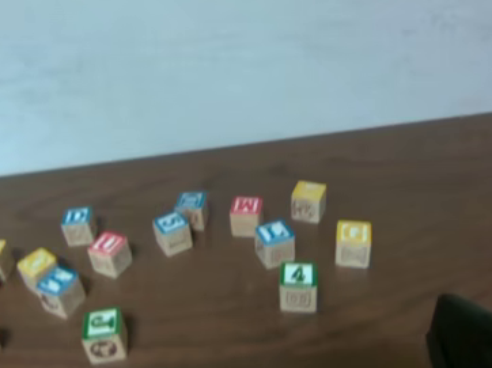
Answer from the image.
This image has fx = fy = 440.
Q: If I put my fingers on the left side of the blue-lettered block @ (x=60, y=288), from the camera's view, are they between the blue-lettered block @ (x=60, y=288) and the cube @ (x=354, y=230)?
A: No
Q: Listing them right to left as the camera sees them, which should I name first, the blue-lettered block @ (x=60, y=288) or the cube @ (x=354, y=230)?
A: The cube
